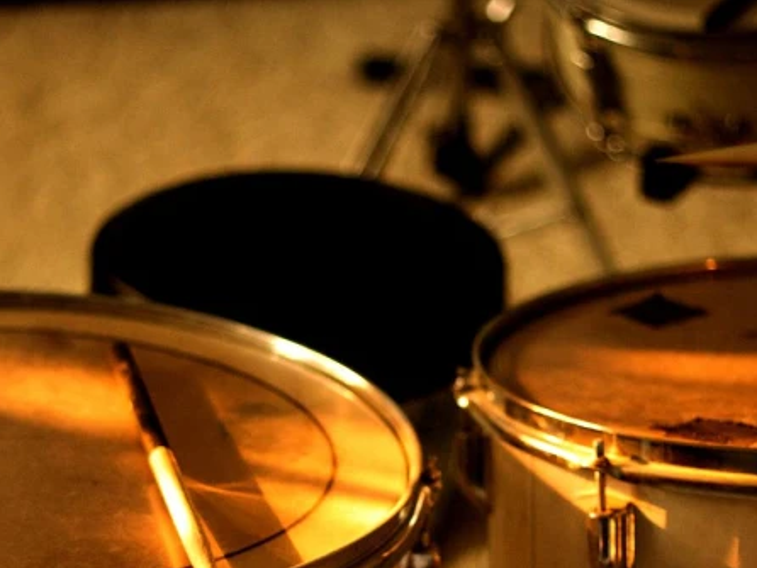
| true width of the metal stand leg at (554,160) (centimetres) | 2 |
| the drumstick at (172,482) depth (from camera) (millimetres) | 1354 |
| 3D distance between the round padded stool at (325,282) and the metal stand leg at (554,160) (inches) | 29 |
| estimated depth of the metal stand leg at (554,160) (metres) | 2.63 |
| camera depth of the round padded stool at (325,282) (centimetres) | 196 |
